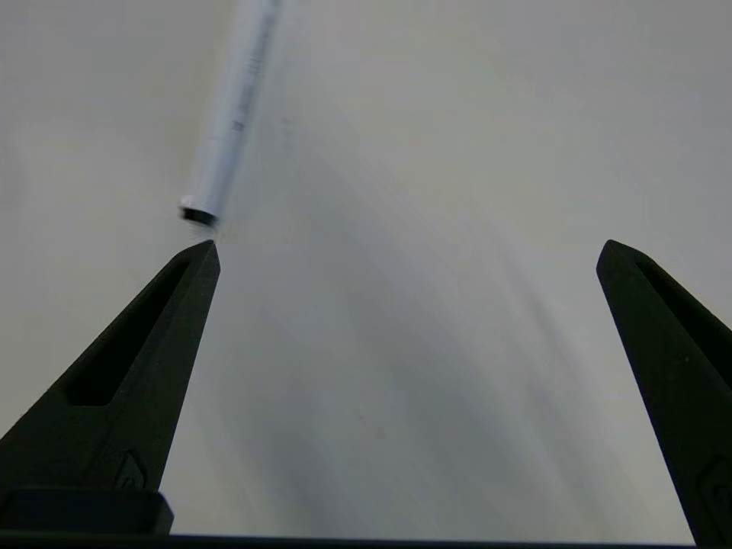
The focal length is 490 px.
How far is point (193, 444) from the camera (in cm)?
21.1
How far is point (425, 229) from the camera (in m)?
0.22
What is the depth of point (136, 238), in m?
0.23
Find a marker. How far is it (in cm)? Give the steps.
Location: (230, 130)
Endpoints: (211, 104), (251, 115)
Size in pixels = √((251 − 211)² + (115 − 104)²) = 41 px
Actual size ≈ 2.1 cm
Depth = focal length × actual size / size in pixels = 490 × 2.1 / 41 = 25.1 cm
